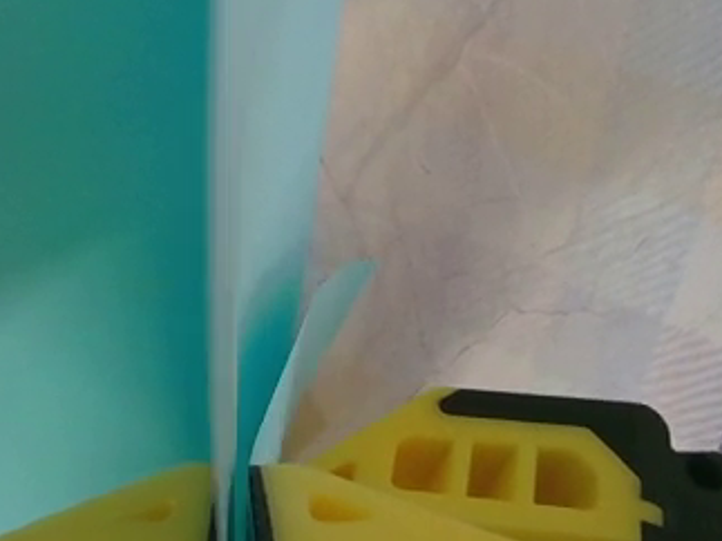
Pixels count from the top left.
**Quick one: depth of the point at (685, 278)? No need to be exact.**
39 cm.

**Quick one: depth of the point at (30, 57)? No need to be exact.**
9 cm.

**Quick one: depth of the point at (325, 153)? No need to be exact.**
15 cm.

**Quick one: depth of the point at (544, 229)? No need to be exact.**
24 cm.

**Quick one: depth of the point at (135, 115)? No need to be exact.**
10 cm.

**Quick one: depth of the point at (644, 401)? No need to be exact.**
41 cm.

